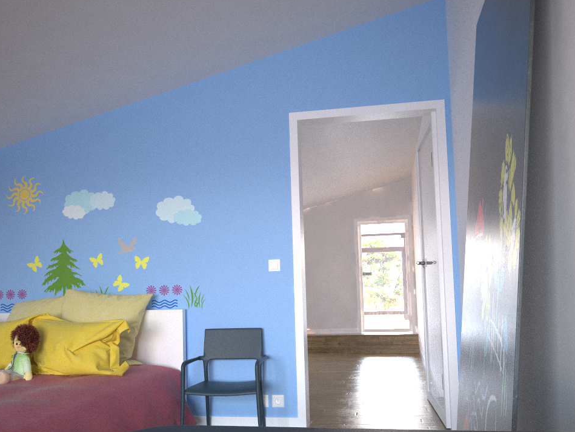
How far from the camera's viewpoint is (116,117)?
157 inches

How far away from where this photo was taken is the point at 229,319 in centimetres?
365

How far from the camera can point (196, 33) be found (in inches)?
129

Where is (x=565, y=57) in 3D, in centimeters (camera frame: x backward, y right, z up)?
(-128, 65, 37)

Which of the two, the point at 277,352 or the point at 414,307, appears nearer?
the point at 277,352

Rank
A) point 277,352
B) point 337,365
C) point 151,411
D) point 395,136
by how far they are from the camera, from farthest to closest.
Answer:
point 337,365 > point 395,136 > point 277,352 > point 151,411

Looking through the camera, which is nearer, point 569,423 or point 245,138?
point 569,423

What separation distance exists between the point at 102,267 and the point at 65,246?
1.11 feet

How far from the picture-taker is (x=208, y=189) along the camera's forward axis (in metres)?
3.78

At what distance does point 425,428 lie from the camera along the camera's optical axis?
11.1 ft

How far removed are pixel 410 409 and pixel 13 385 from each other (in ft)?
8.77

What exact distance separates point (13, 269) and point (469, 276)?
133 inches

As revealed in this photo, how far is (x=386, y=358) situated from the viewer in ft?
27.5

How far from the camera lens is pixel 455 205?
3449 millimetres

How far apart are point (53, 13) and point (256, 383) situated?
2.27 m

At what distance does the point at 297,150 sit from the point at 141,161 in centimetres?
114

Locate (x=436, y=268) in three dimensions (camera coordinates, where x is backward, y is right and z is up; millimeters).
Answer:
(-3650, 1021, -359)

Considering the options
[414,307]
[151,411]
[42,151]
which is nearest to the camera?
[151,411]

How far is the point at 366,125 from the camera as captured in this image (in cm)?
600

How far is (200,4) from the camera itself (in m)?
3.02

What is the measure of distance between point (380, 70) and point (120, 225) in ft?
6.94

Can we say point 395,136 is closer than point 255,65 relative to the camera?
No

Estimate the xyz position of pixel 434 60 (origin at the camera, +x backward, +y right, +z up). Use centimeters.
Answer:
(-359, 97, 102)
